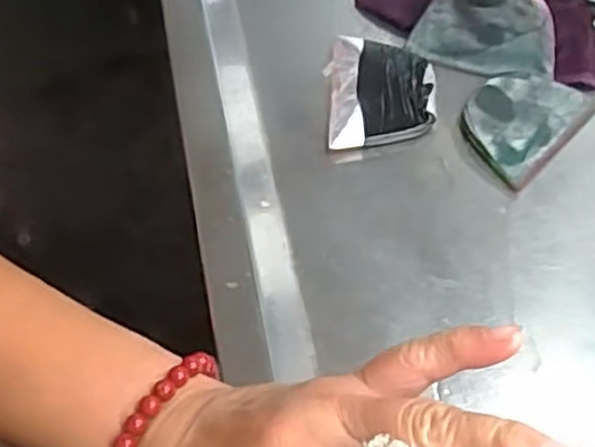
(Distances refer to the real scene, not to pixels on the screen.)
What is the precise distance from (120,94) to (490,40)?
0.874 meters

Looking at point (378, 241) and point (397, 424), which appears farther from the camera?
point (378, 241)

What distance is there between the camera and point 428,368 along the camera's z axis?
9.39 inches

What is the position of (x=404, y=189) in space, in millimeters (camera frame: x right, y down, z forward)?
(58, -18, 409)

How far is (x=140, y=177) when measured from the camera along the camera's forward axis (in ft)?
3.950

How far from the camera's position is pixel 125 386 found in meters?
0.275

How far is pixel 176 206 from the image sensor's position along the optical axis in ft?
3.836

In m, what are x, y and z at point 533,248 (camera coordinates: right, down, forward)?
(0.122, 0.013, 0.382)

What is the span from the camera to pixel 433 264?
381 mm

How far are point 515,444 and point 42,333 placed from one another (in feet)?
0.586

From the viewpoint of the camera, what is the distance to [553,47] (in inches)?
17.74

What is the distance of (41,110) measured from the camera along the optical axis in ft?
4.113

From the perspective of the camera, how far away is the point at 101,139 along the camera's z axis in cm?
123.0

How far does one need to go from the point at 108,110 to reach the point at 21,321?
38.38 inches

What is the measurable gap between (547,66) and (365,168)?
0.130 m

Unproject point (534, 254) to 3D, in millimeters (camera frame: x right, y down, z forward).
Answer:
(122, 16, 380)

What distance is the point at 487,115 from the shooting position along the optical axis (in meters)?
0.426

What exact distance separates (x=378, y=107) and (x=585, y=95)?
124mm

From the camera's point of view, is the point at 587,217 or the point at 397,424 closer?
the point at 397,424

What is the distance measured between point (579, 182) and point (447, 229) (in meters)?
0.083
